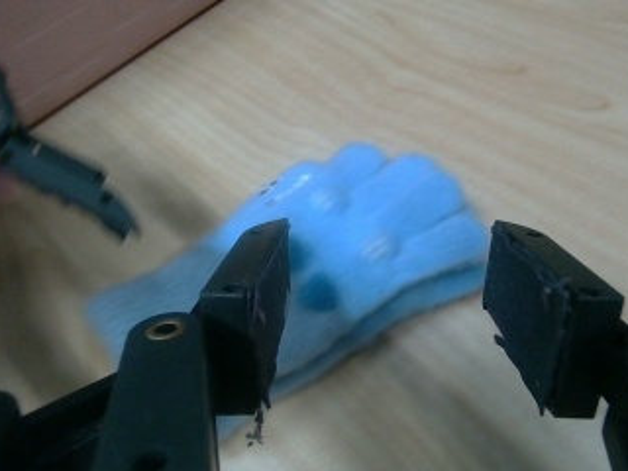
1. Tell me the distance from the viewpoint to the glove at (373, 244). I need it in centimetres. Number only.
15.7
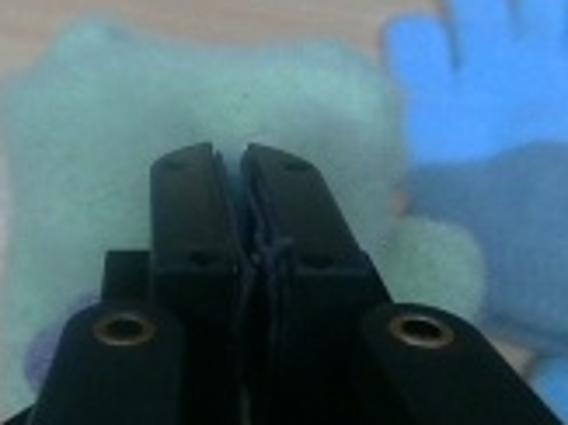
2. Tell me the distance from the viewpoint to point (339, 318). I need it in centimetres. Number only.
7.8
